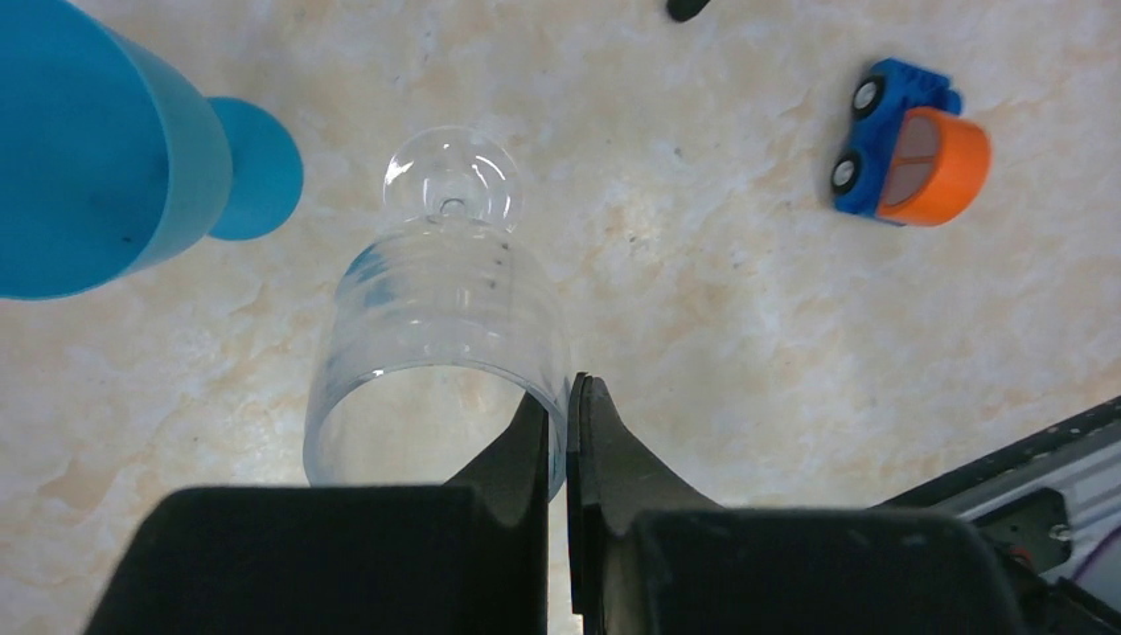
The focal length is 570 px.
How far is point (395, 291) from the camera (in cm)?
13.1
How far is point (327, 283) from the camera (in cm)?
33.0
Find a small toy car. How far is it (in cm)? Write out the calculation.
Pixel: (908, 172)
Endpoints: (850, 130), (987, 169)
Apparent span = sqrt((987 - 850)**2 + (169 - 130)**2) = 142 px
Physical span ~ 8.1 cm
Depth = focal length * physical span / apparent span = 570 * 8.1 / 142 = 32.5 cm
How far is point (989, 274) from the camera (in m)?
0.413
